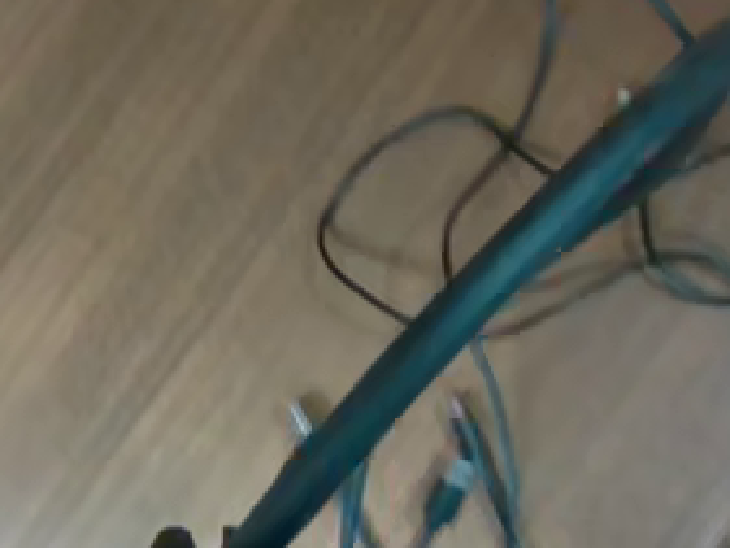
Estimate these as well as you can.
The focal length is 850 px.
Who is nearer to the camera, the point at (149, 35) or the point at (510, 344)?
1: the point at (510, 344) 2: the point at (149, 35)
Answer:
1
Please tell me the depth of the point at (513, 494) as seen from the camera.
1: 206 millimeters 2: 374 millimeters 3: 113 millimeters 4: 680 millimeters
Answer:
2
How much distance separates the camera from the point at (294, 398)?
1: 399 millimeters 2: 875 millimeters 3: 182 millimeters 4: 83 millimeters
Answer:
1
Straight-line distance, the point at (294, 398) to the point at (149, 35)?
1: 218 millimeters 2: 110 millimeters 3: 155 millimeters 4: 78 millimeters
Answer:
1
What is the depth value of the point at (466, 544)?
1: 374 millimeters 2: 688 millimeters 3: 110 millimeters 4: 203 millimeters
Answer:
1
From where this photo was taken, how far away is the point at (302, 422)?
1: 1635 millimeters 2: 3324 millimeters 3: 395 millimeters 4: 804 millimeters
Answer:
3
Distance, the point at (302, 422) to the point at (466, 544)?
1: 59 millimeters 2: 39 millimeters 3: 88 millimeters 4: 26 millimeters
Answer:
3
